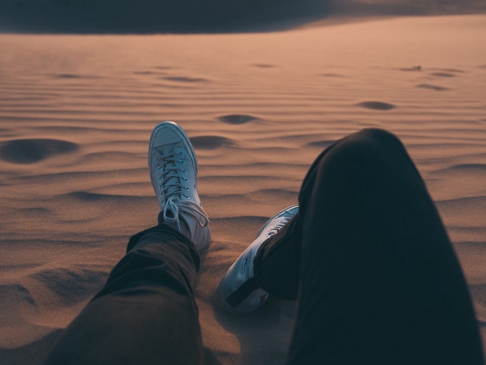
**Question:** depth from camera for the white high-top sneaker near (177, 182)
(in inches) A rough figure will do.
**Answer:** 48

